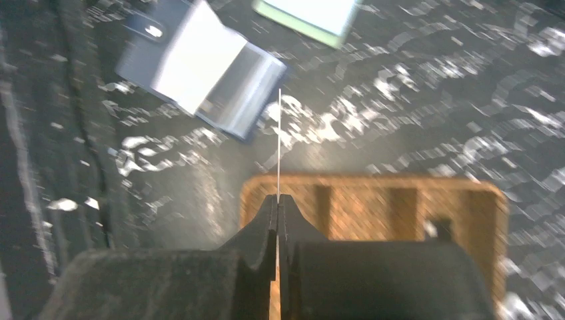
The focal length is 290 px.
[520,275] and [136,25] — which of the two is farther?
[520,275]

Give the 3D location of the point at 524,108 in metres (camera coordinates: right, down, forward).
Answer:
(0.285, -0.064, 0.336)

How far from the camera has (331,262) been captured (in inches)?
1.28

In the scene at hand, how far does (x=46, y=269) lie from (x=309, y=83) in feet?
1.20

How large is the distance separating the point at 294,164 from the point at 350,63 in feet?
0.44

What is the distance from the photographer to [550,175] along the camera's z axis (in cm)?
33.8

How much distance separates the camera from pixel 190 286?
0.03 metres

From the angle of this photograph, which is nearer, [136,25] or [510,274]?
[136,25]

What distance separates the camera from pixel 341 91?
33.1cm

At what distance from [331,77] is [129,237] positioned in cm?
29.5

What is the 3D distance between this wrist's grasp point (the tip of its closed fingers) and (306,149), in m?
0.19

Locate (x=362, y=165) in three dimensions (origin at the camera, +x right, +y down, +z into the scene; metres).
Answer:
(0.091, 0.002, 0.332)

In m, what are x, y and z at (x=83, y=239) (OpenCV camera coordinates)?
(-0.229, 0.087, 0.329)

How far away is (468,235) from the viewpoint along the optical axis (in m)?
0.33

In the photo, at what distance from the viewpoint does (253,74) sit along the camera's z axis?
0.30 m

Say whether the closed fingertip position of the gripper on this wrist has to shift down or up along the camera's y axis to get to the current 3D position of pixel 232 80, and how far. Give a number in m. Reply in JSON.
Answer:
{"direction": "up", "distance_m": 0.103}

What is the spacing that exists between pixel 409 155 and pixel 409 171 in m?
0.02

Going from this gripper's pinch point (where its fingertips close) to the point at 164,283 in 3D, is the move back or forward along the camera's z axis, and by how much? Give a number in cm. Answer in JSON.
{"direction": "back", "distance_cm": 11.8}

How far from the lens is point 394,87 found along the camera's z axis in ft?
1.09

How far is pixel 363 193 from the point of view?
33.0cm

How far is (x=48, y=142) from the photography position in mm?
326

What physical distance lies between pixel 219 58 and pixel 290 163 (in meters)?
0.14

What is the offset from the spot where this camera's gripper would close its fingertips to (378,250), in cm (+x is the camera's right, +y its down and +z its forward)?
(1.9, -0.7, -11.6)

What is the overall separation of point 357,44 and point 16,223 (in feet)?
1.43
